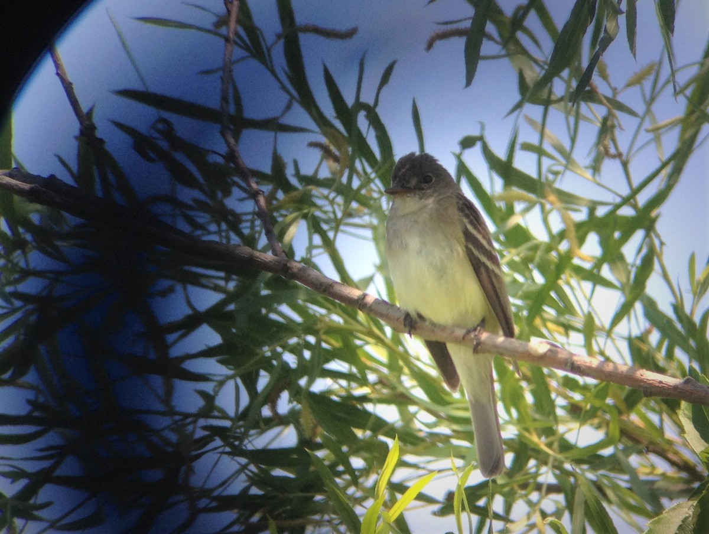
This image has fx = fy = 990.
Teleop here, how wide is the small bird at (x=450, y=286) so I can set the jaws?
~1.8 in
